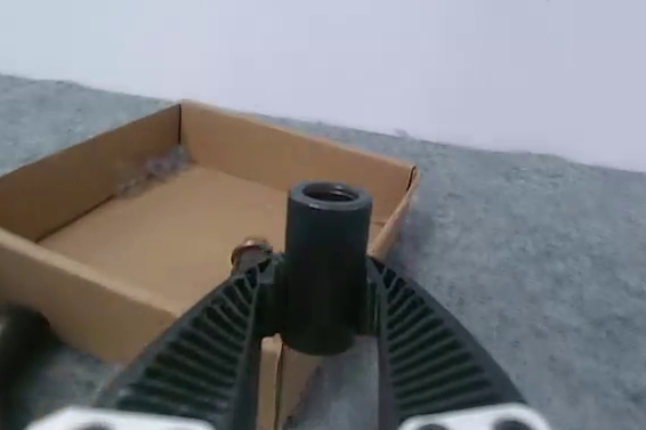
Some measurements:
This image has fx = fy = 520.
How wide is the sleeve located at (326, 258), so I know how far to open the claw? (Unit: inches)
approximately 0.8 in
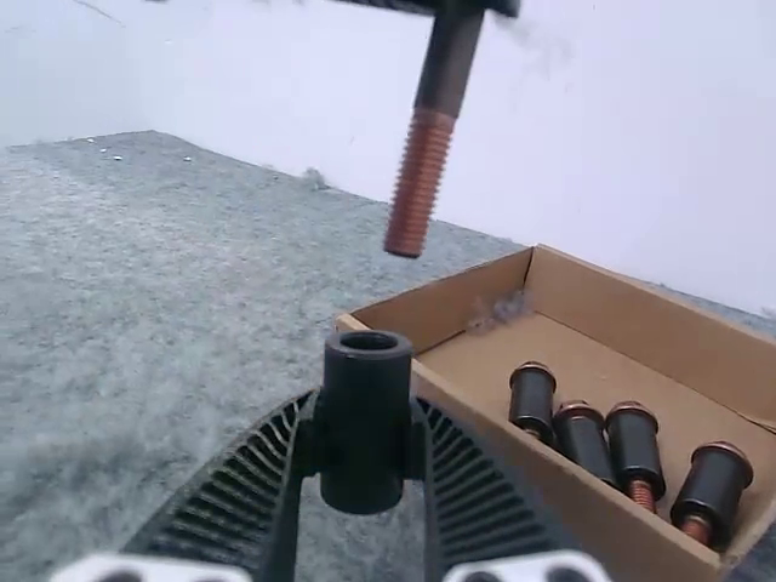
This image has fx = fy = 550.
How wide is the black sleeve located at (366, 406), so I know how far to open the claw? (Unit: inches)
approximately 0.8 in
